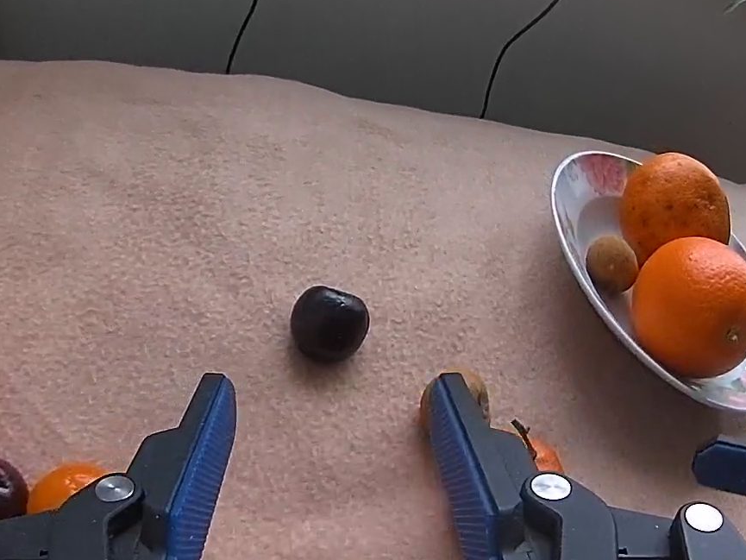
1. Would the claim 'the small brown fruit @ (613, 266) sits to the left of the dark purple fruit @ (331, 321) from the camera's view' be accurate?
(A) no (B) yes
A
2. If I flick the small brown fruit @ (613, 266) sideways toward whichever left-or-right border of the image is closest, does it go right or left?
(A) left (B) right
B
